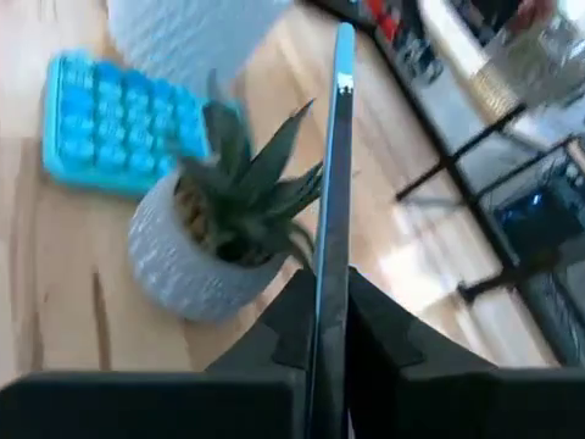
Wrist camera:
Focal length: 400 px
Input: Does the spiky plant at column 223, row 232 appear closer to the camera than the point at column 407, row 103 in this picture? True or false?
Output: True
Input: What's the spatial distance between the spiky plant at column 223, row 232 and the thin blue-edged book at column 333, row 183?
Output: They're about 119 mm apart.
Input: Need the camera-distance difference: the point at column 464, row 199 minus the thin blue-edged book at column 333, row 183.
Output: Roughly 555 mm.
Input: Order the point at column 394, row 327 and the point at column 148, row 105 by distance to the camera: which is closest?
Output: The point at column 394, row 327 is nearer.
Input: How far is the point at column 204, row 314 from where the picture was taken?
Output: I'd estimate 230 mm.
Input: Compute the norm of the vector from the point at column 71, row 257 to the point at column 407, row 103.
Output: Looks like 649 mm.
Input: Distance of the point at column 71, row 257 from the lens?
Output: Looks like 230 mm.
